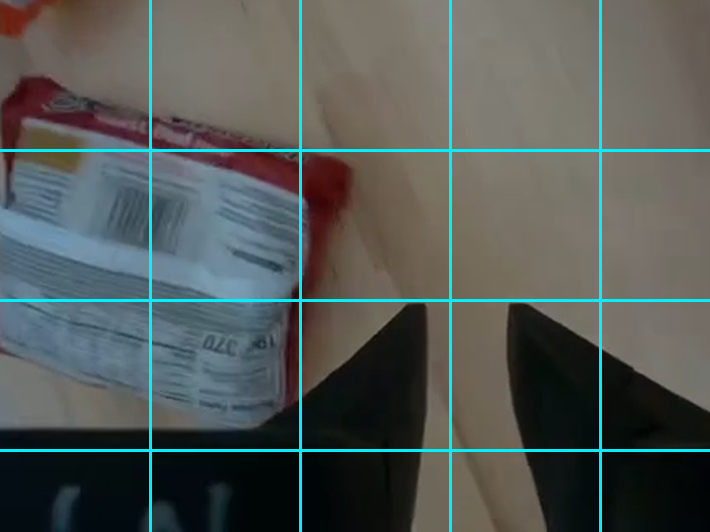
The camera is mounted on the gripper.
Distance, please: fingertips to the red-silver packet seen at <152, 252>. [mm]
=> 138 mm
